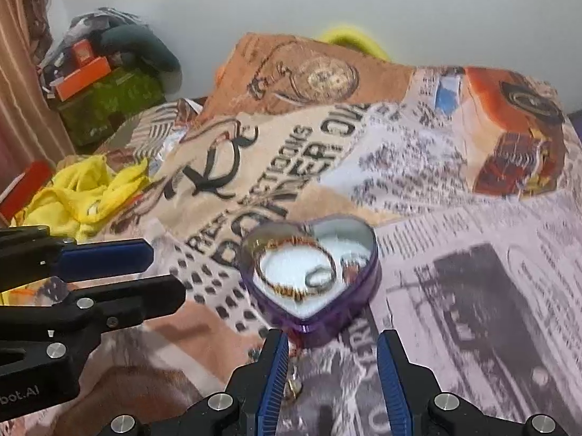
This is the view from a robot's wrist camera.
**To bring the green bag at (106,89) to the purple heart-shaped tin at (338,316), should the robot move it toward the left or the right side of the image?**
Right.

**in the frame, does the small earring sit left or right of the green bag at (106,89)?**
Right.

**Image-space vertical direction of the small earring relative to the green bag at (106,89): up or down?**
Down.

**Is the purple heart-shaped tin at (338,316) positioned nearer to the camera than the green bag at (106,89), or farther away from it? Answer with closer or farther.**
Closer.

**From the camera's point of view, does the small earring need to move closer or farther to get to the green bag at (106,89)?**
Farther.

